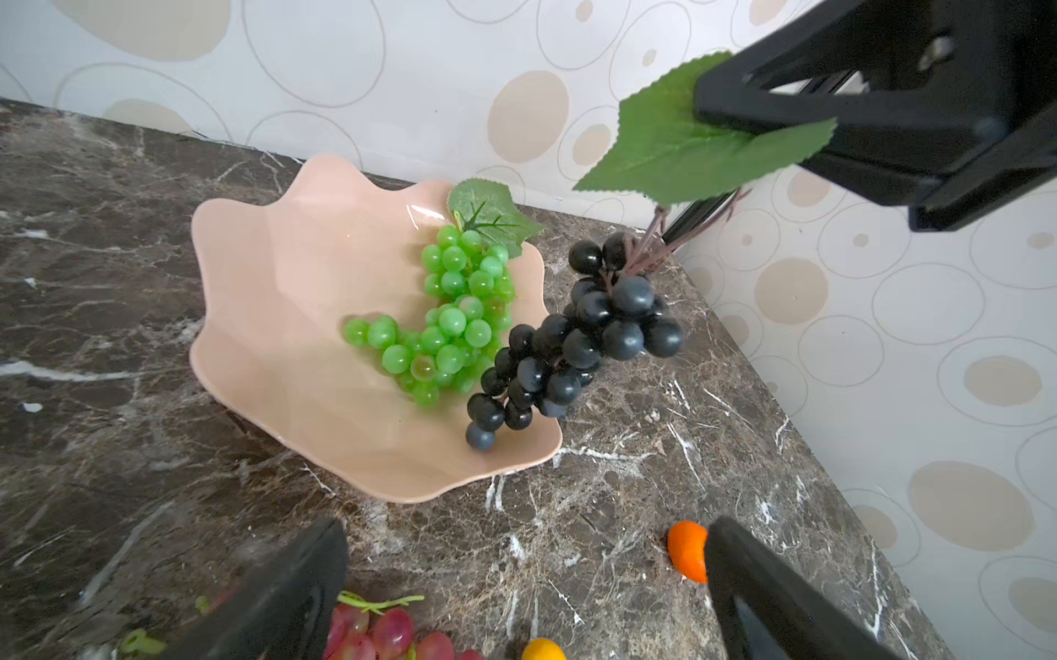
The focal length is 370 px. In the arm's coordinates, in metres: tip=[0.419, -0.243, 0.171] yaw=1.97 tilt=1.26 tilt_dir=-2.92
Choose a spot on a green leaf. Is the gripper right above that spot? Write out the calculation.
Green leaf: pixel (482, 207)
Going straight down, the gripper lands at: (386, 619)
Gap right in the image ≈ -0.001 m
Gap up in the image ≈ 0.245 m
Image right, in the arm's axes = (cos(yaw), sin(yaw)) = (cos(1.97), sin(1.97)) = (-0.389, 0.921)
Image up, in the arm's axes = (-sin(yaw), cos(yaw)) = (-0.921, -0.389)
Move = gap right * image right + gap up * image up = -0.001 * (-0.389, 0.921) + 0.245 * (-0.921, -0.389) = (-0.225, -0.096) m
Target = tip + move = (0.419, -0.243) + (-0.225, -0.096) = (0.194, -0.339) m
Distance to move = sqrt((-0.225)^2 + (-0.096)^2) = 0.245 m
Lined up (within 0.02 m)? 0.245 >= 0.02, so no
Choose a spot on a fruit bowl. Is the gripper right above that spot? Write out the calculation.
Fruit bowl: pixel (310, 259)
Going straight down, the gripper lands at: (386, 619)
Gap right in the image ≈ -0.102 m
Gap up in the image ≈ 0.190 m
Image right, in the arm's axes = (cos(yaw), sin(yaw)) = (cos(1.97), sin(1.97)) = (-0.389, 0.921)
Image up, in the arm's axes = (-sin(yaw), cos(yaw)) = (-0.921, -0.389)
Move = gap right * image right + gap up * image up = -0.102 * (-0.389, 0.921) + 0.190 * (-0.921, -0.389) = (-0.135, -0.168) m
Target = tip + move = (0.419, -0.243) + (-0.135, -0.168) = (0.284, -0.411) m
Distance to move = sqrt((-0.135)^2 + (-0.168)^2) = 0.216 m
Lined up (within 0.02 m)? 0.216 >= 0.02, so no
